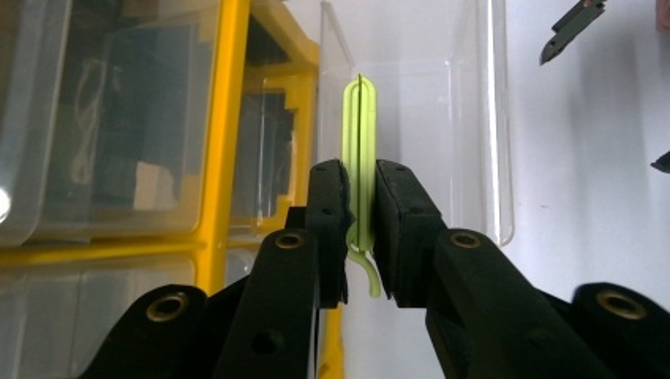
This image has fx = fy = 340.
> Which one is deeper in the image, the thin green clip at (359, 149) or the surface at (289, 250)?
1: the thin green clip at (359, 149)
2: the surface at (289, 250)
1
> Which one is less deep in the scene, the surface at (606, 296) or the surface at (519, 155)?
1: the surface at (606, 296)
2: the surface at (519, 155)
1
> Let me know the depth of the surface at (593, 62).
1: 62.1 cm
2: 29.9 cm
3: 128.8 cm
2
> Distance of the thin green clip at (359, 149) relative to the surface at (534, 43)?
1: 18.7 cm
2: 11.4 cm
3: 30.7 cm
3
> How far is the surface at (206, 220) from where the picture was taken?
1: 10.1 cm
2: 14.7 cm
2
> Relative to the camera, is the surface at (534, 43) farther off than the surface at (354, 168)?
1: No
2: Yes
2
